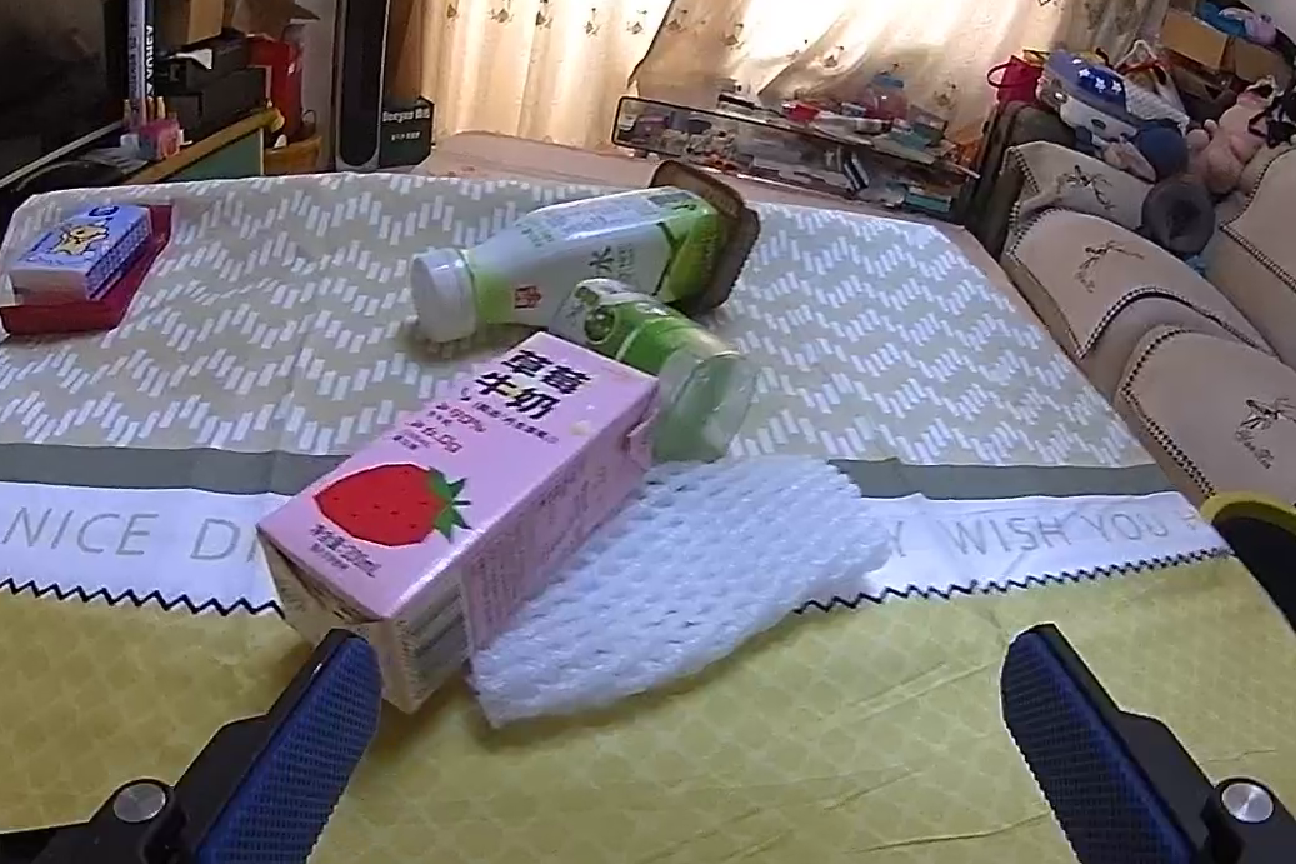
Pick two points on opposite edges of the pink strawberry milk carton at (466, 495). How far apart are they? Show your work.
Physical size ≈ 5.9 cm
Edge pixels: (396, 424), (548, 578)
Apparent size = sqrt((548 - 396)^2 + (578 - 424)^2) = 216 px
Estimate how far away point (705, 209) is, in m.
0.372
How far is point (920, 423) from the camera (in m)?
0.356
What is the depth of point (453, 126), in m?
2.702
